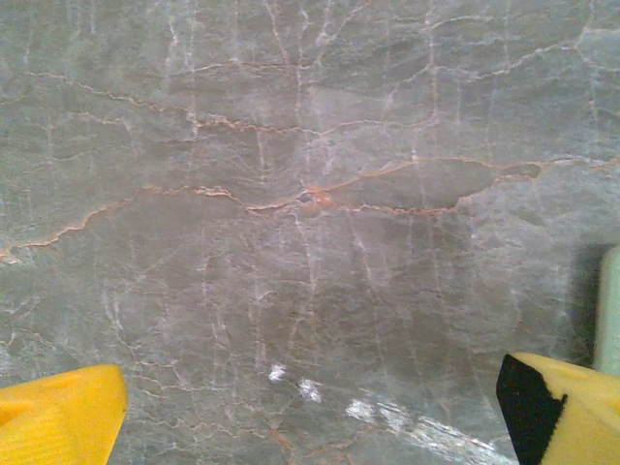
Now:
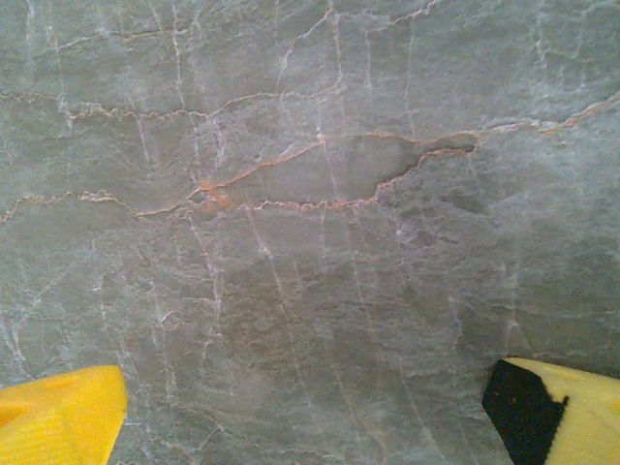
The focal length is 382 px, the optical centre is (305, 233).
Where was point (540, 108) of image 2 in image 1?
[591, 149]
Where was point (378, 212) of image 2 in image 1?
[457, 219]
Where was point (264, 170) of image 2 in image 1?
[365, 180]
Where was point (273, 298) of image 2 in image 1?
[362, 284]
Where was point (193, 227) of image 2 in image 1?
[297, 221]
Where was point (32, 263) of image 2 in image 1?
[142, 243]
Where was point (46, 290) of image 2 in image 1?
[153, 267]
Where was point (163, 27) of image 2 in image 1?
[289, 62]
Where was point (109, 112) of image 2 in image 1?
[233, 124]
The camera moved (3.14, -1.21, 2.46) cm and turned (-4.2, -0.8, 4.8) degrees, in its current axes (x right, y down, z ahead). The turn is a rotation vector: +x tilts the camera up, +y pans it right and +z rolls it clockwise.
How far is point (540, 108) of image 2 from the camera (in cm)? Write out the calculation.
In image 1: (591, 149)
Lens distortion: small
Corrected for the turn = (591, 149) rotated by (4.2, 0.8, -4.8) degrees = (596, 93)
Disparity in x = 596 - 540 = 56 px
Pixels from centre = 596 - 305 = 291 px
Depth = (focal length * move right - pixels from centre * move ahead) / disparity = (382 * 3.14 - 291 * 2.46) / 56 = (1199.48 - 715.86) / 56 = 483.62 / 56 = 8.6 cm
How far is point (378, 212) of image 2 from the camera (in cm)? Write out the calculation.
In image 1: (457, 219)
Lens distortion: small
Corrected for the turn = (457, 219) rotated by (4.2, 0.8, -4.8) degrees = (461, 178)
Disparity in x = 461 - 378 = 83 px
Pixels from centre = 461 - 305 = 156 px
Depth = (focal length * move right - pixels from centre * move ahead) / disparity = (382 * 3.14 - 156 * 2.46) / 83 = (1199.48 - 383.76) / 83 = 815.72 / 83 = 9.8 cm
